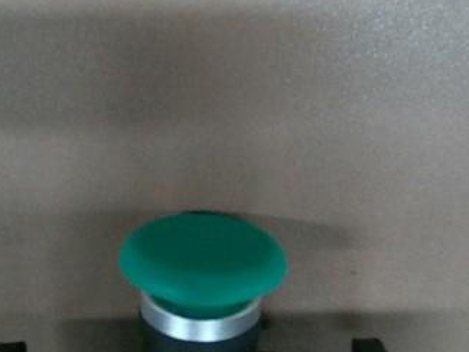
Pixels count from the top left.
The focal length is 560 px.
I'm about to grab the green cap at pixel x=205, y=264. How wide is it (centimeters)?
around 3.8 cm
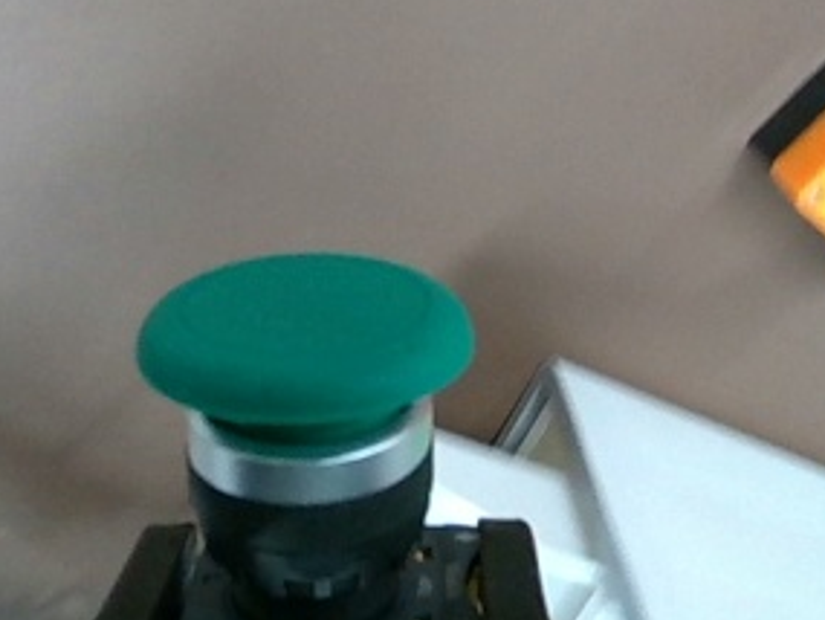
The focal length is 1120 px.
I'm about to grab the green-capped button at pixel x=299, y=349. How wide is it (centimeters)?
around 3.8 cm
